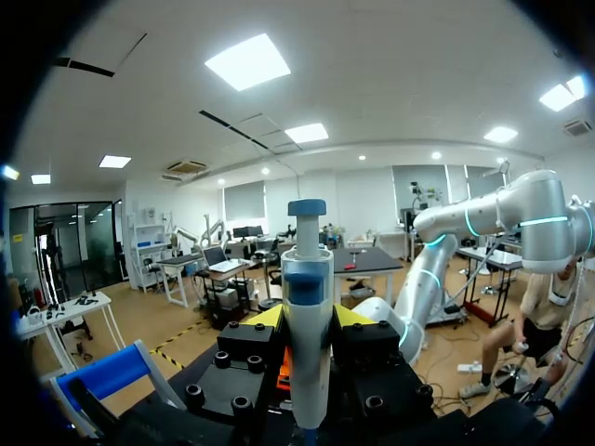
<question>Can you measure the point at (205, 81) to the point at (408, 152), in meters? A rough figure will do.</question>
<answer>I get 3.87 meters.</answer>
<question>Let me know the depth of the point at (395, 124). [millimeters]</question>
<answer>Estimated at 2508 millimeters.</answer>
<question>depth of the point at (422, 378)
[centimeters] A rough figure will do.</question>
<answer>The camera is 101 centimeters from the point at (422, 378).</answer>
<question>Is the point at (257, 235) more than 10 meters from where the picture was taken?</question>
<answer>Nope</answer>
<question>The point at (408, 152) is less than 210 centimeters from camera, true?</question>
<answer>Nope</answer>
